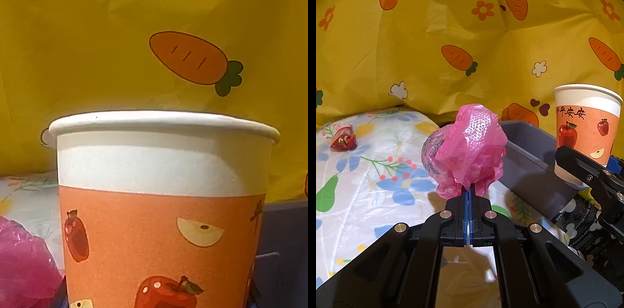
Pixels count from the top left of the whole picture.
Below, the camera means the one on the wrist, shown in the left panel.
Calculate the distance from the spot at pixel (33, 91) to the yellow carrot-print curtain @ (159, 8). In meters, please.
=> About 0.242 m
Work out whether the yellow carrot-print curtain @ (159, 8) or the upright paper cup @ (159, 259) is the more distant one.
=> The yellow carrot-print curtain
How far into the scene is the spot at pixel (31, 150), counting from the camera? In meters, please.
=> About 0.499 m
